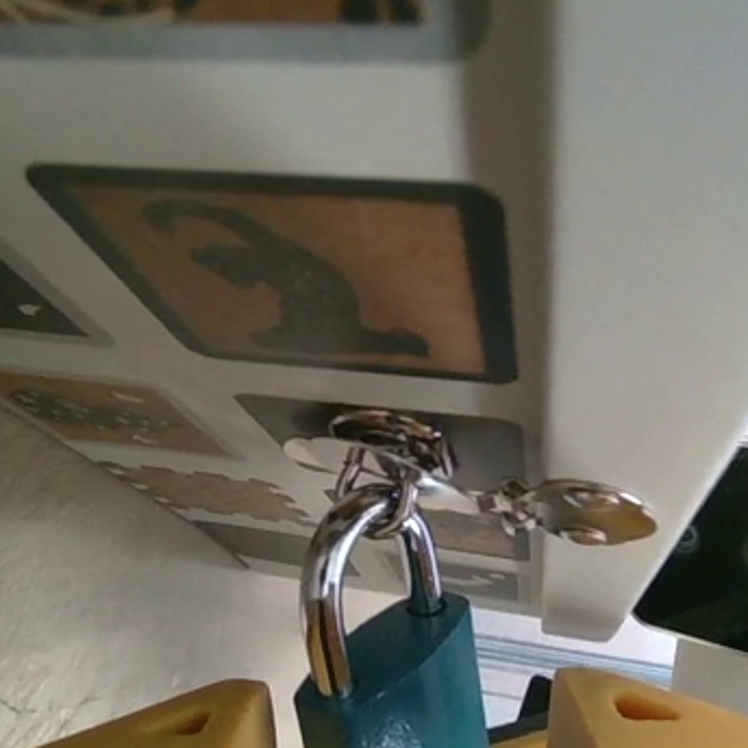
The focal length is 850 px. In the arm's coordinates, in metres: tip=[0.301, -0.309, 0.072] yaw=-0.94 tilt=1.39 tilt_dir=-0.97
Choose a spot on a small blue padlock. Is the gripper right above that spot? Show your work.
Small blue padlock: pixel (390, 701)
Going straight down, the gripper lands at: (396, 709)
Gap right in the image ≈ -0.002 m
Gap up in the image ≈ 0.004 m
Image right, in the arm's axes = (cos(yaw), sin(yaw)) = (cos(-0.94), sin(-0.94)) = (0.590, -0.808)
Image up, in the arm's axes = (-sin(yaw), cos(yaw)) = (0.808, 0.590)
Move = gap right × image right + gap up × image up = -0.002 × (0.590, -0.808) + 0.004 × (0.808, 0.590) = (0.002, 0.004) m
New position = tip + move = (0.301, -0.309) + (0.002, 0.004) = (0.303, -0.305) m
Length of the move = √(0.002² + 0.004²) = 0.004 m
Lined up (within 0.02 m)? 0.004 < 0.02, so yes
